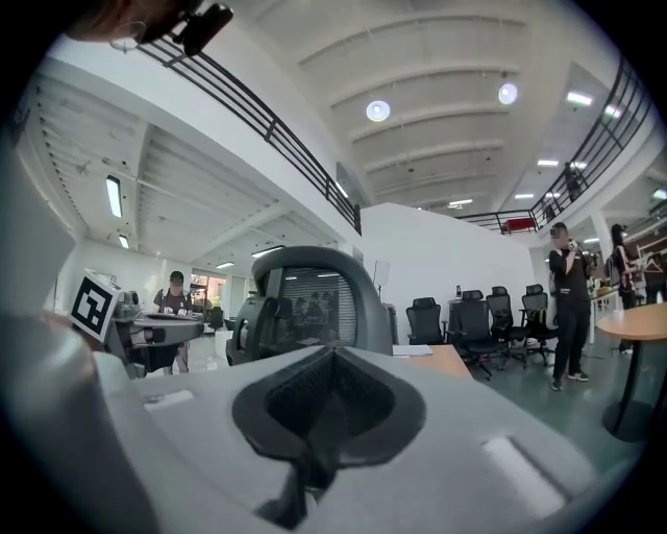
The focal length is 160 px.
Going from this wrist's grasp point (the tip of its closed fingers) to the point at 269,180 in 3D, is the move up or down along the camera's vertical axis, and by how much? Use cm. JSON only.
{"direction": "up", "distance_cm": 95.8}

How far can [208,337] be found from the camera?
4.19m

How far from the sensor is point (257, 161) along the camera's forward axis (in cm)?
129.8

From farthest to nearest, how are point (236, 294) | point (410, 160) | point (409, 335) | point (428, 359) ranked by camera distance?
point (236, 294) → point (410, 160) → point (409, 335) → point (428, 359)

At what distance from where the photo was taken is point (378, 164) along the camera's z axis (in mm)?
5311

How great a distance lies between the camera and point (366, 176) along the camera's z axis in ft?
18.64

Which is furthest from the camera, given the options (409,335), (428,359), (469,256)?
(469,256)

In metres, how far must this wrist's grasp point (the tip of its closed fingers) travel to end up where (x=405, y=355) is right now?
1.00

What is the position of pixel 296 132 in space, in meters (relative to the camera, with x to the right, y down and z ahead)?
(-0.708, -2.382, 2.245)

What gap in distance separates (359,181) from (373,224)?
5.935 ft

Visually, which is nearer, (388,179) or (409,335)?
(409,335)

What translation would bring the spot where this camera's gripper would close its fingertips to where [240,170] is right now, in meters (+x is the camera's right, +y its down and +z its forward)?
(-0.935, -1.004, 1.153)

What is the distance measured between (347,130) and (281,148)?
3.66m

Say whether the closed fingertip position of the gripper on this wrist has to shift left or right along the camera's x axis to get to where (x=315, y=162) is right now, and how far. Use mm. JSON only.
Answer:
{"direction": "left", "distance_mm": 384}

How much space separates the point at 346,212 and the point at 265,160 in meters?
2.54

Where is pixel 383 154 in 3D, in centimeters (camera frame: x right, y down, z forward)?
(169.5, -411.6, 491.7)

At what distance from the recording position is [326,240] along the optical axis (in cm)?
366.6

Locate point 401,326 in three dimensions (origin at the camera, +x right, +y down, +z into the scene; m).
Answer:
(1.433, 1.306, 3.202)

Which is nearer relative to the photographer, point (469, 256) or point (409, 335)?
point (409, 335)

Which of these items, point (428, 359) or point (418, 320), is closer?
point (428, 359)

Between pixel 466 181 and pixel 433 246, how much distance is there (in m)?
5.53

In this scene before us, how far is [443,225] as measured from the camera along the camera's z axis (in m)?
3.16

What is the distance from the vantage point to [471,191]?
19.402ft

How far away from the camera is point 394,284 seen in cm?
346.1

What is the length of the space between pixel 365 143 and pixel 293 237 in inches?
165.55

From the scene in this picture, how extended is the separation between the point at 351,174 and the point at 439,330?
4553 mm

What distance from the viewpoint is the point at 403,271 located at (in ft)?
11.19
